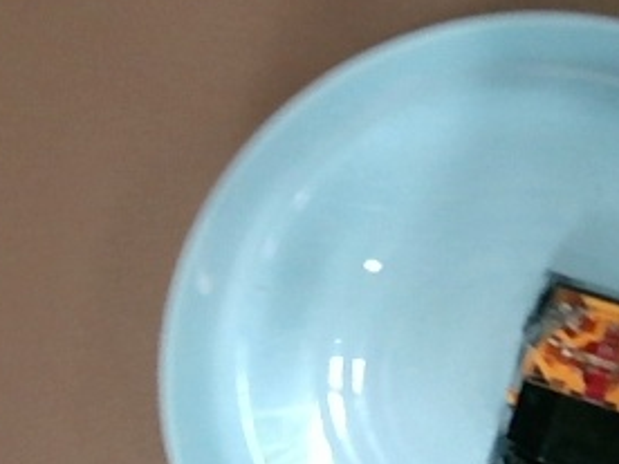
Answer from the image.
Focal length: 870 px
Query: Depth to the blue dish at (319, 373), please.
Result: The depth is 231 mm.
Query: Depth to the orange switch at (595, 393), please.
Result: The depth is 195 mm.
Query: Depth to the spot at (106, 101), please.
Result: The depth is 242 mm.
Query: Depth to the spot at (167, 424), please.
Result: The depth is 224 mm.
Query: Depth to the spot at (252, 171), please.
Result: The depth is 219 mm.
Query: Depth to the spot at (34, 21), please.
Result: The depth is 244 mm.
